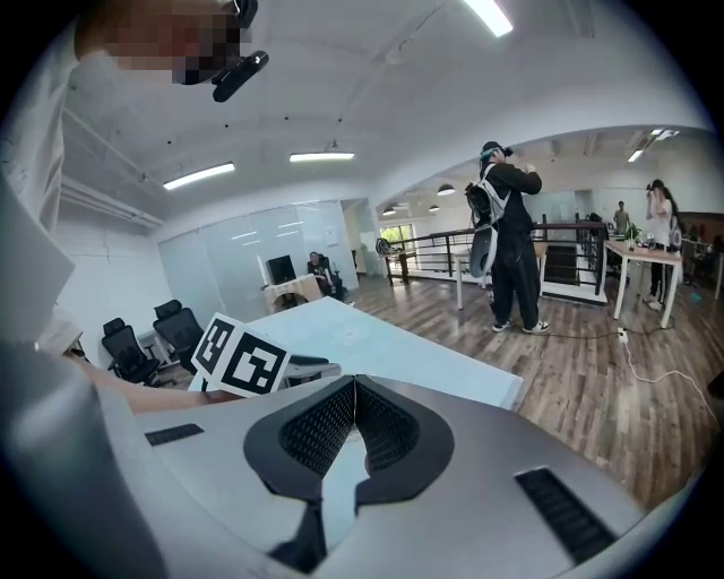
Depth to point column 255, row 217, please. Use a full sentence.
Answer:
Point column 255, row 217 is at a depth of 297 centimetres.
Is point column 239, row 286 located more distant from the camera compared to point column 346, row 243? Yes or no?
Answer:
No.
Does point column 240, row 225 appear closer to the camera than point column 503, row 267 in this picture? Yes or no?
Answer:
No.
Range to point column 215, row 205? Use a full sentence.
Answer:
In this image, the depth of point column 215, row 205 is roughly 255 centimetres.
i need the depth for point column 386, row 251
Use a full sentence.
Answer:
The camera is separated from point column 386, row 251 by 341 centimetres.
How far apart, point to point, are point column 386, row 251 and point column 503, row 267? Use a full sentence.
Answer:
A straight line from point column 386, row 251 to point column 503, row 267 would be 237 centimetres long.
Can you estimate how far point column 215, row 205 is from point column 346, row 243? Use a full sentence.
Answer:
Measured in 3D, the distance from point column 346, row 243 to point column 215, row 205 is 291 centimetres.
